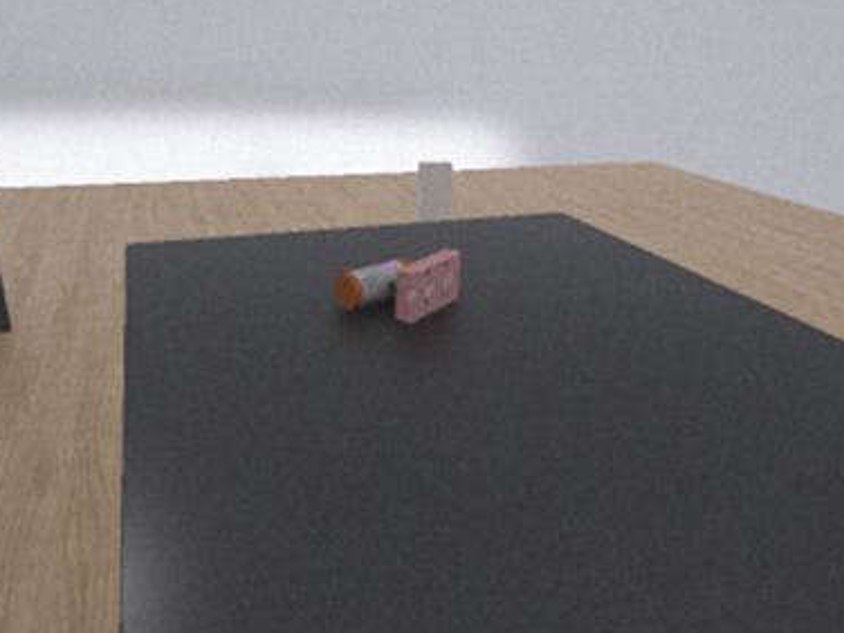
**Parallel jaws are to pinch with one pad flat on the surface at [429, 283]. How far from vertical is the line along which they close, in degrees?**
90 deg

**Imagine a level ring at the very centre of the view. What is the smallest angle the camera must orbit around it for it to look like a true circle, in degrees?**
66 deg

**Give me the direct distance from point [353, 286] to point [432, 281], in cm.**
12.5 centimeters

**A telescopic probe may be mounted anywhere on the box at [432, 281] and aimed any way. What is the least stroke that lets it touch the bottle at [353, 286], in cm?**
3.3 centimeters

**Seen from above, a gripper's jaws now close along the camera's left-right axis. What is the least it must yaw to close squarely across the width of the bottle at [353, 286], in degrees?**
47 deg

